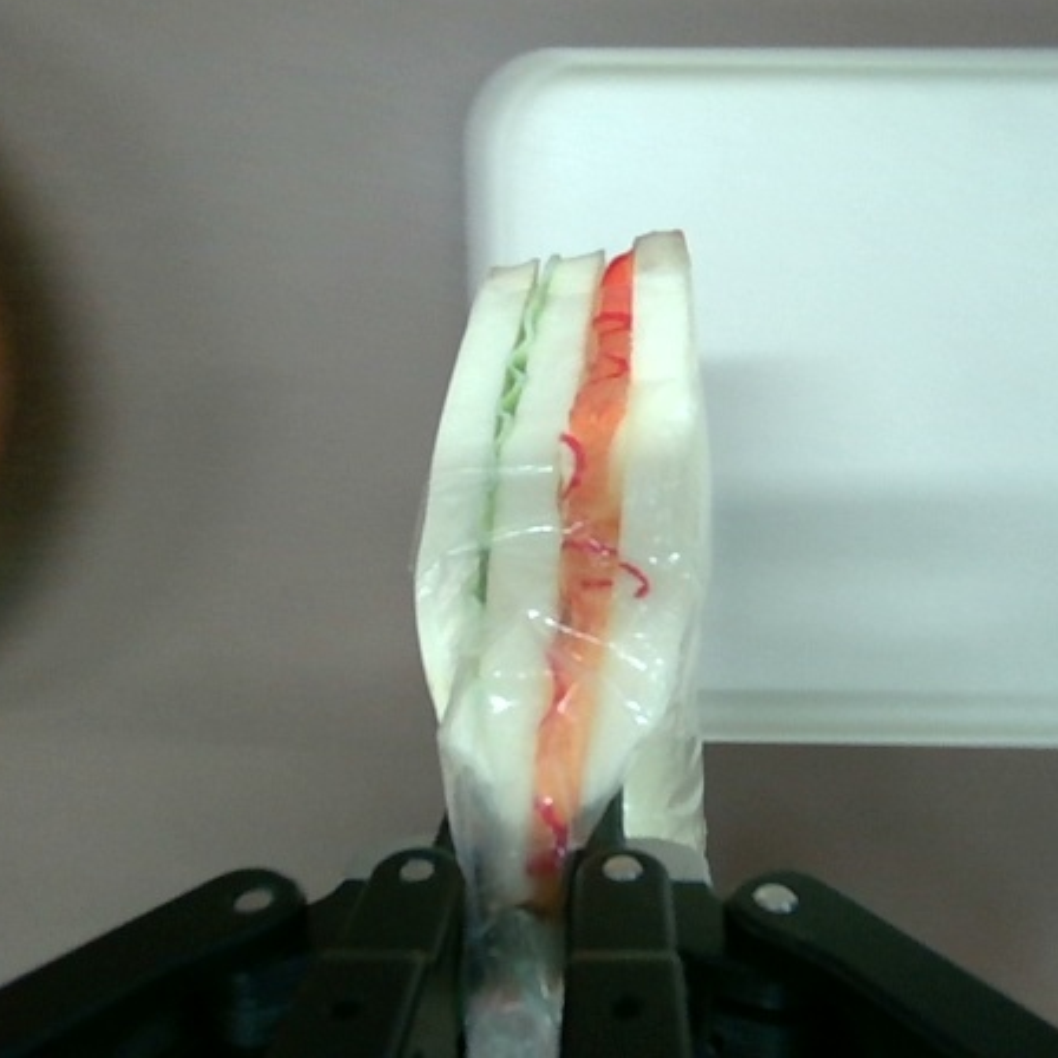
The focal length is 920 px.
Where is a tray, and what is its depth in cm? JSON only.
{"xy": [1035, 397], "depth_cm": 35.7}
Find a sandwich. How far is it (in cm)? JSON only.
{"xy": [575, 565], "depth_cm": 14.8}
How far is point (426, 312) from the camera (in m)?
0.357
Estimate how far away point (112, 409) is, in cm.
36.5
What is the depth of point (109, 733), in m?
0.395
